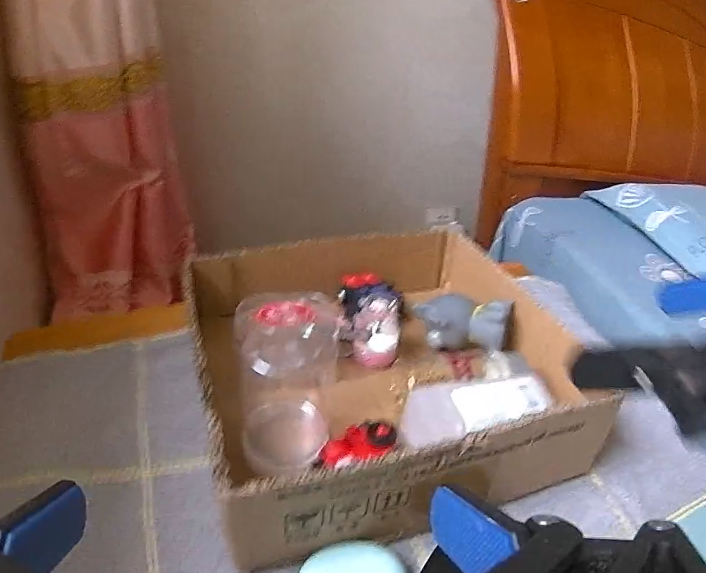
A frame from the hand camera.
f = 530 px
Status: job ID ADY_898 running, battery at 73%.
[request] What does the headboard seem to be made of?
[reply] It seems to be made of polished, orange-brown wood.
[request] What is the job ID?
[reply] ADY_898
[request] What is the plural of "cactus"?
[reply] Cacti or cactuses
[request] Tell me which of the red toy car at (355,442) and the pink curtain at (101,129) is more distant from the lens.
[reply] The pink curtain.
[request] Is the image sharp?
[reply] No, the image looks soft and somewhat blurry.
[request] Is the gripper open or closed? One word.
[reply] Open
